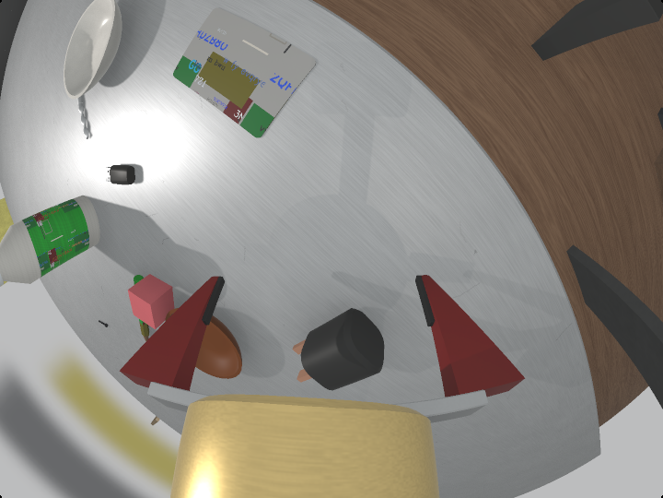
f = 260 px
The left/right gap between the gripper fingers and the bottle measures 24.2 cm to the left.
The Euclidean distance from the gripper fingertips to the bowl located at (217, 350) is 14.8 cm.
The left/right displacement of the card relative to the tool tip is 4.4 cm to the left.
